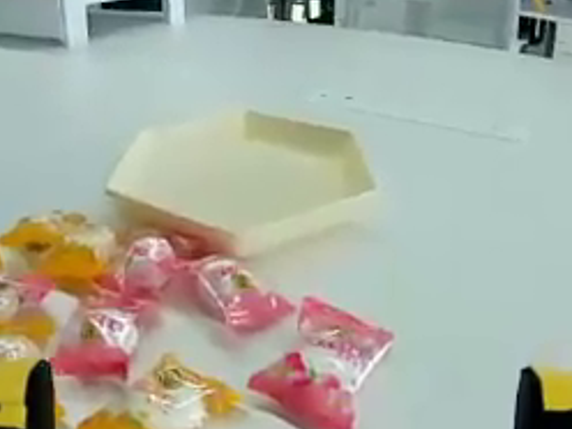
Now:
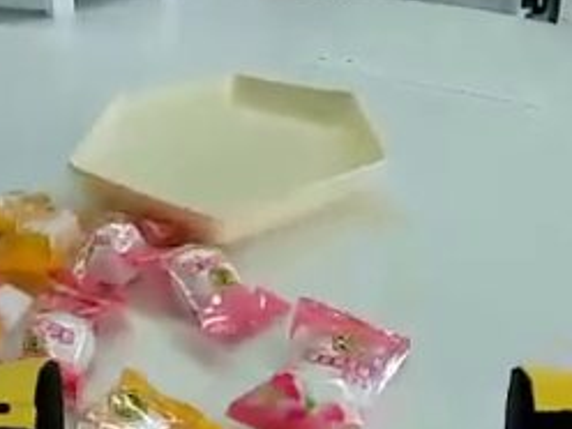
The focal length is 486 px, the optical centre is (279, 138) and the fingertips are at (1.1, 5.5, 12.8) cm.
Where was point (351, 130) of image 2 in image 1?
[350, 163]
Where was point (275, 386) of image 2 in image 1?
[286, 363]
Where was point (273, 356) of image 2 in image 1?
[283, 343]
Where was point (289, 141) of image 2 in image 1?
[296, 171]
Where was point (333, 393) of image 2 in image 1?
[330, 367]
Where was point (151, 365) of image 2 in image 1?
[184, 350]
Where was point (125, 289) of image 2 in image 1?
[160, 291]
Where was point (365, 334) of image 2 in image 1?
[357, 327]
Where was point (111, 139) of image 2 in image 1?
[142, 167]
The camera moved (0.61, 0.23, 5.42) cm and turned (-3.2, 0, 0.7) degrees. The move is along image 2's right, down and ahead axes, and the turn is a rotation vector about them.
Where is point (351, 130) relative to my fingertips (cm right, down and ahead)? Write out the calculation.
Same point in image 1: (350, 163)
Lens distortion: small
Without the rotation = (350, 163) rotated by (3.2, 0, -0.7) degrees = (350, 135)
Disparity in y = 135 - 130 = 5 px, too small to triangulate
Estimated depth ≈ 34.9 cm
Right of the camera = (x - centre x) · depth / focal length = (351 - 279) · 34.9 / 486 = 5.2 cm
Down from the camera = (y - centre y) · depth / focal length = (130 - 138) · 34.9 / 486 = -0.6 cm
From the fingertips = (right, down, depth) - fingertips = (5.2, -0.6, 34.9) - (1.1, 5.5, 12.8) = (4.1, -6.1, 22.1) cm
Would the fingertips close on that exact spot? no
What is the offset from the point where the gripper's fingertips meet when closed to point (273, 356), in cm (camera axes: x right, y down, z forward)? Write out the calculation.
Same point in image 1: (283, 343)
Lens distortion: noticeable, but triangulation still works here
Without the rotation = (283, 343) rotated by (3.2, 0, -0.7) degrees = (285, 312)
Disparity in y = 312 - 356 = -44 px
Pixels from centre = 312 - 138 = 174 px
Depth = (focal length · move down - pixels from centre · move ahead) / disparity = (486 · 0.23 - 174 · 5.42) / (-44) = (111.78 - 943.08) / (-44) = -831.3 / (-44) = 18.9 cm
Right of the camera ≈ -0.3 cm
Down from the camera ≈ 9.1 cm
From the fingertips = (right, down, depth) - fingertips = (-0.3, 9.1, 18.9) - (1.1, 5.5, 12.8) = (-1.4, 3.6, 6.1) cm
Would the fingertips close on that exact spot? no
